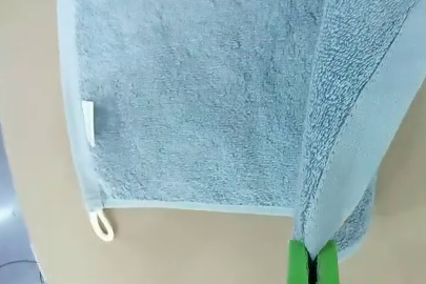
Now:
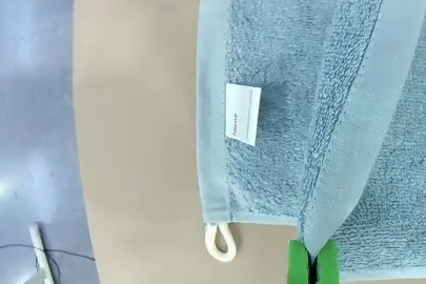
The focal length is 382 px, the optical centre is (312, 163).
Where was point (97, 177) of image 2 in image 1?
[20, 182]
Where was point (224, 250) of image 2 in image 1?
[106, 232]
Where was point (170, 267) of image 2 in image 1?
[77, 249]
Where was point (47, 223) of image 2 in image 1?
hidden
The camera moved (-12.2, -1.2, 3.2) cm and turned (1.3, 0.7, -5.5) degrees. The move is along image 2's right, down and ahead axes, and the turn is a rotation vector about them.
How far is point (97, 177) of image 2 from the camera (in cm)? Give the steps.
In image 1: (20, 182)
Lens distortion: too large to triangulate
Depth ≈ 24.7 cm
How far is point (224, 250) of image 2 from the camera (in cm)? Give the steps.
In image 1: (106, 232)
Lens distortion: too large to triangulate
Depth ≈ 24.9 cm
